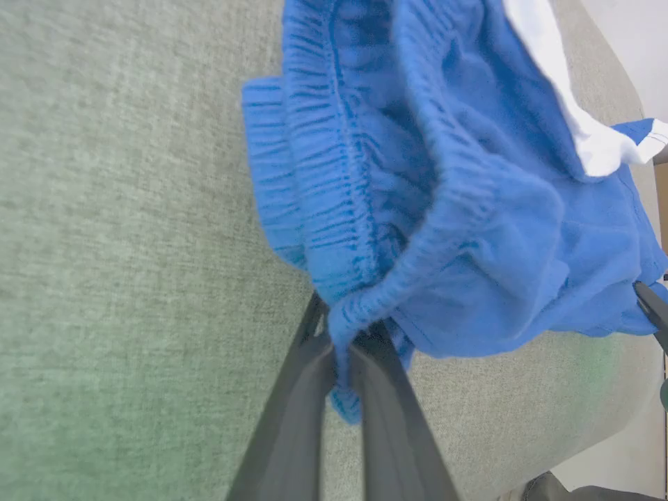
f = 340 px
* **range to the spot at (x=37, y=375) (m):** 0.08
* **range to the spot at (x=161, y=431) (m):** 0.10
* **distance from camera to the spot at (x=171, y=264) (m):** 0.09
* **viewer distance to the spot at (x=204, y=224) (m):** 0.10
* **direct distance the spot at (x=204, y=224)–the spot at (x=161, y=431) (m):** 0.06
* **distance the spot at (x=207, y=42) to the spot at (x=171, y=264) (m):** 0.06
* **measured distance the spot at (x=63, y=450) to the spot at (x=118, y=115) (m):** 0.08
